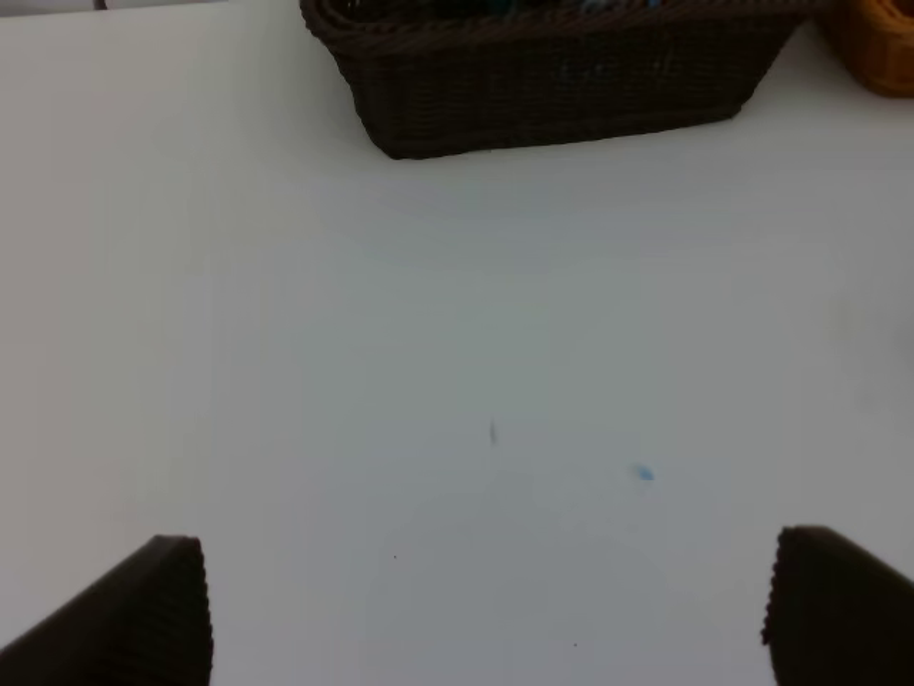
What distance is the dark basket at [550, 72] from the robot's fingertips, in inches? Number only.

16.7

